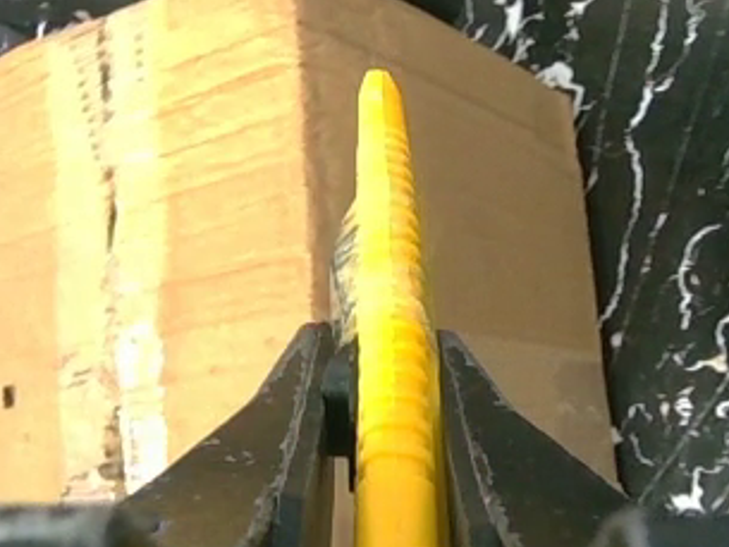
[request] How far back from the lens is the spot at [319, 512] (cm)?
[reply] 9.3
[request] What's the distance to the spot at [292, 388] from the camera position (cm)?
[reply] 11.5
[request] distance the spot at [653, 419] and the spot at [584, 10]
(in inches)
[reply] 6.6
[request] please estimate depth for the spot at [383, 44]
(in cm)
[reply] 26.3
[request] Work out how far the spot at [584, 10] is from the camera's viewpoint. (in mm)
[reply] 384
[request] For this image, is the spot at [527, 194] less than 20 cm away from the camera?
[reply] Nope.
